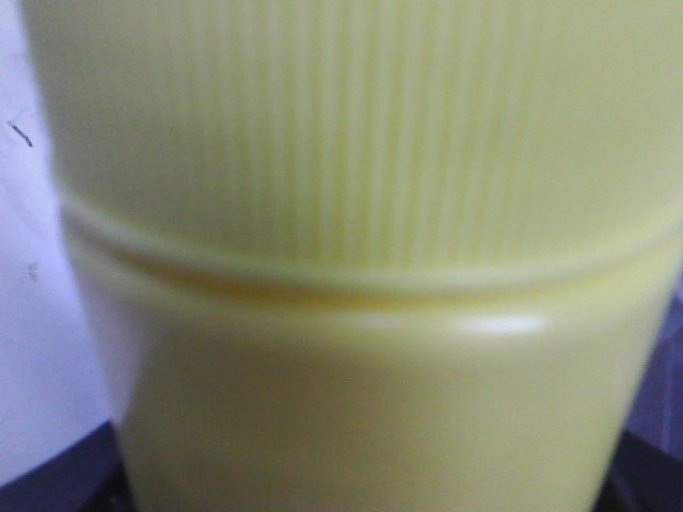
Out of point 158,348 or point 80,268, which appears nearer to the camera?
point 158,348

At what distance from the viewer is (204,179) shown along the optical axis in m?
0.061

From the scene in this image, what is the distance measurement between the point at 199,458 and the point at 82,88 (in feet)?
0.162

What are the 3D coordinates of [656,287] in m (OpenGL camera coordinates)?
(0.067, -0.009, -0.112)

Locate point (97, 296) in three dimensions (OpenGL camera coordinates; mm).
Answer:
(-34, -7, -74)

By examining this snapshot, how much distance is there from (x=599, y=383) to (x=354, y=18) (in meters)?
0.056

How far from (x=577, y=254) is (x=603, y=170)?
0.014 meters

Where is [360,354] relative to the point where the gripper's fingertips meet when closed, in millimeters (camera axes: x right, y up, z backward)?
(-1, 22, 68)

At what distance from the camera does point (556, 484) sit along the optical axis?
6.5cm

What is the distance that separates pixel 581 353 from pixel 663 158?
4.0cm

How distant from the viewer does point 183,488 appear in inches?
2.64

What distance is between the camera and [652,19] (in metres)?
0.071

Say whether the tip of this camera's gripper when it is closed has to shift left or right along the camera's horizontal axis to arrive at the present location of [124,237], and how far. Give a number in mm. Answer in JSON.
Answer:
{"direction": "left", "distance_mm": 32}

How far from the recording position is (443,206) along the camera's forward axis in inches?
2.41

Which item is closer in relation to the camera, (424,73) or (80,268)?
(424,73)

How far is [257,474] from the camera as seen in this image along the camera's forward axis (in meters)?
0.064

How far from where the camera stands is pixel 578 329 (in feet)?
0.253

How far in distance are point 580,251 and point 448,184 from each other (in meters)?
0.035

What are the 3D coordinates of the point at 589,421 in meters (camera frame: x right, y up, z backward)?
(0.025, -0.018, -0.053)

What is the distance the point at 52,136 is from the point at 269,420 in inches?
2.05

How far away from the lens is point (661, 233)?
4.14 inches

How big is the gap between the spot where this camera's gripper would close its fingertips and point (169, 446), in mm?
56

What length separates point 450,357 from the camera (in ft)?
0.212
